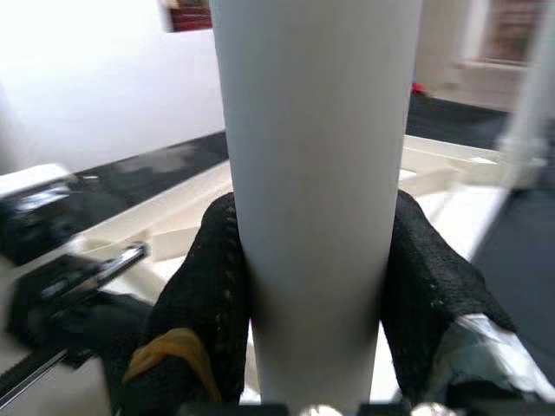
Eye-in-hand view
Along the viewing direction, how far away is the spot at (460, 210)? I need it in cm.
Somewhere near 40.2 cm.
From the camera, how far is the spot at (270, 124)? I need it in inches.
About 2.2 in from the camera.
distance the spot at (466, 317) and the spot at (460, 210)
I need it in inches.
Approximately 15.4 in.
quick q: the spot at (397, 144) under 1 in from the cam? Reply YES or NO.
NO.
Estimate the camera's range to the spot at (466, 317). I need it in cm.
Depth: 5.7 cm.
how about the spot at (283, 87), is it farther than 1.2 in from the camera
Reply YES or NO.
YES.
